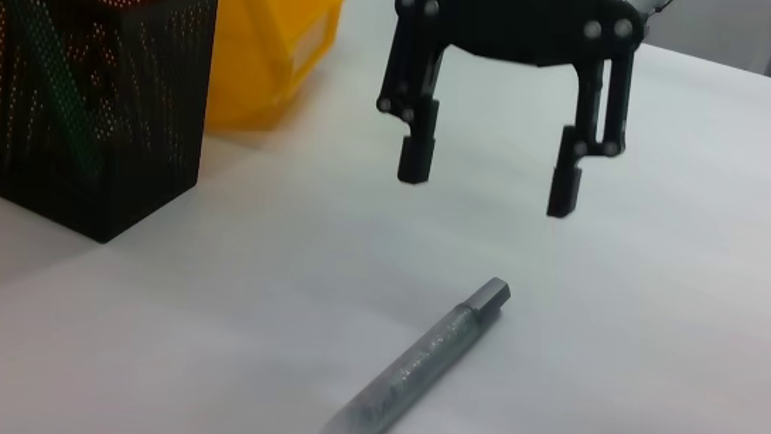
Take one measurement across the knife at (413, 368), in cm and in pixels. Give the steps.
Physical span ≈ 1.7 cm
Edges: (401, 355), (430, 387)
Span in pixels = √((430 − 401)² + (387 − 355)²) = 43 px
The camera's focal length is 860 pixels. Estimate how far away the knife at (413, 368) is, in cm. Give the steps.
Distance from the camera = focal length × physical span / span in pixels = 860 × 1.7 / 43 = 34.0 cm
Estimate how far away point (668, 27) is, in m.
2.59
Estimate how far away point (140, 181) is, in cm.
39.2
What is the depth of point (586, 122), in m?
0.33
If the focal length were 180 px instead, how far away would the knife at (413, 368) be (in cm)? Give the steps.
Distance from the camera = focal length × physical span / span in pixels = 180 × 1.7 / 43 = 7.1 cm
